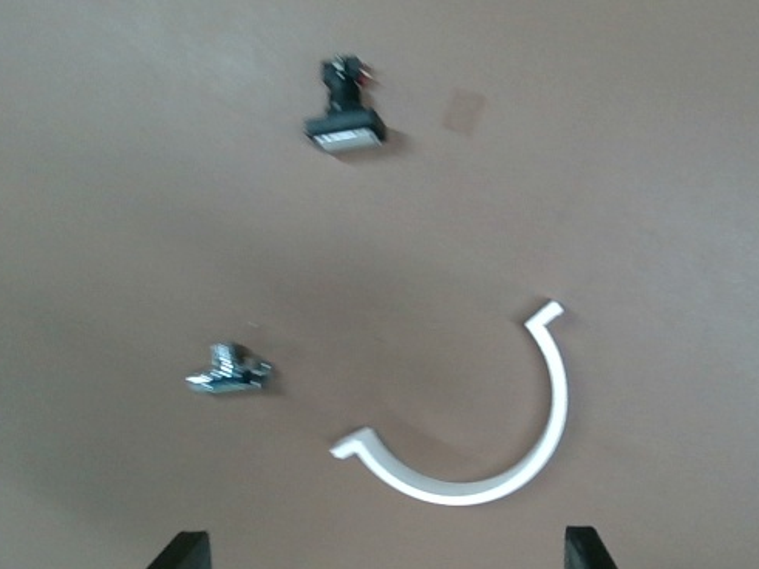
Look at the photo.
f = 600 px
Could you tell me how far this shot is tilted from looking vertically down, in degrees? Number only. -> 15
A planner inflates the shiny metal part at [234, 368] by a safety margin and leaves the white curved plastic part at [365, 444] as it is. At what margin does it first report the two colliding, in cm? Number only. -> 7
